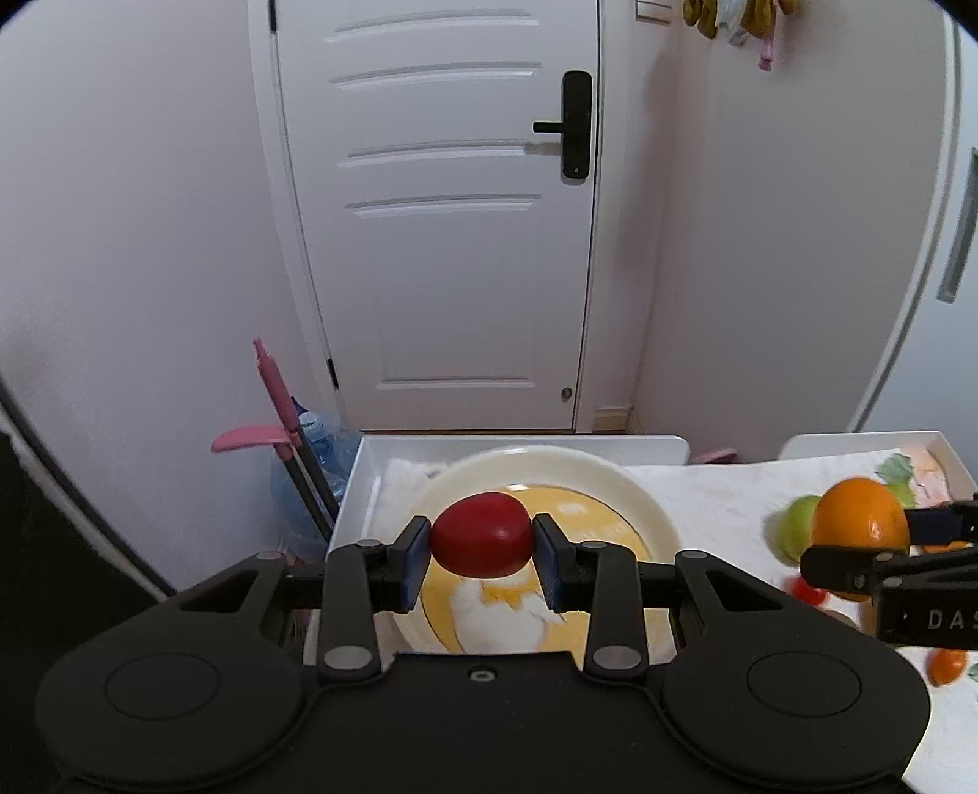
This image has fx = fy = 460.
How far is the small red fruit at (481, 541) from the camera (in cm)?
15.0
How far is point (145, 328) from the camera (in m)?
0.589
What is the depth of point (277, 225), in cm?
103.1
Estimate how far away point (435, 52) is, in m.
0.773
